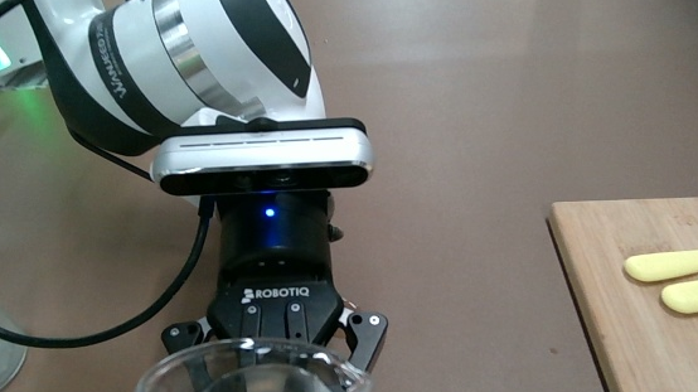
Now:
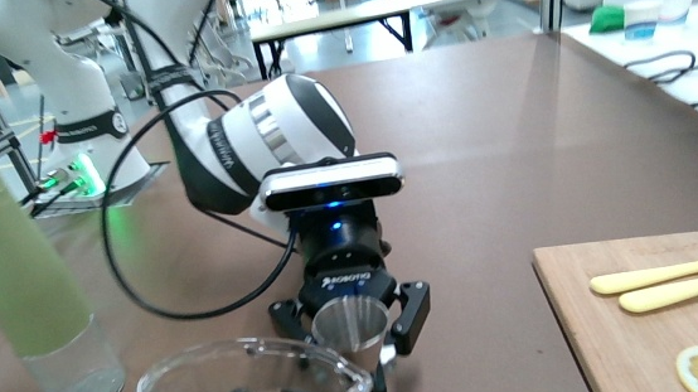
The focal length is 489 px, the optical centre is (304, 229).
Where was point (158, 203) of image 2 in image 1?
hidden
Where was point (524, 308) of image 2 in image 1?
[535, 284]
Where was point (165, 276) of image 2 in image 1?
[84, 198]
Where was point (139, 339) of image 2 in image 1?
[47, 290]
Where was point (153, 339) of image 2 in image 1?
[64, 291]
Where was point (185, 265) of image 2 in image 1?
[111, 183]
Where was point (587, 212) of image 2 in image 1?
[616, 150]
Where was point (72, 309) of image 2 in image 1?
out of view
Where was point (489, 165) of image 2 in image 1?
[496, 70]
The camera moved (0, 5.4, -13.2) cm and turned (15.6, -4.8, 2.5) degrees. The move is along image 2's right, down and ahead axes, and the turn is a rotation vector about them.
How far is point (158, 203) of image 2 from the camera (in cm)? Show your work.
Same point in image 1: hidden, so can't triangulate
Depth: about 86.0 cm
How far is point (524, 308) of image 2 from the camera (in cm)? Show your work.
Same point in image 1: (535, 284)
Lens distortion: small
Without the rotation = (535, 284) rotated by (-15.6, 4.8, -2.5) degrees = (612, 420)
Shift in y = 420 - 308 = 112 px
Pixels from centre = 420 - 229 = 191 px
Depth = (focal length * move down - pixels from centre * move ahead) / shift = (489 * 5.4 - 191 * (-13.2)) / 112 = (2640.6 - (-2521.2)) / 112 = 5161.8 / 112 = 46.1 cm
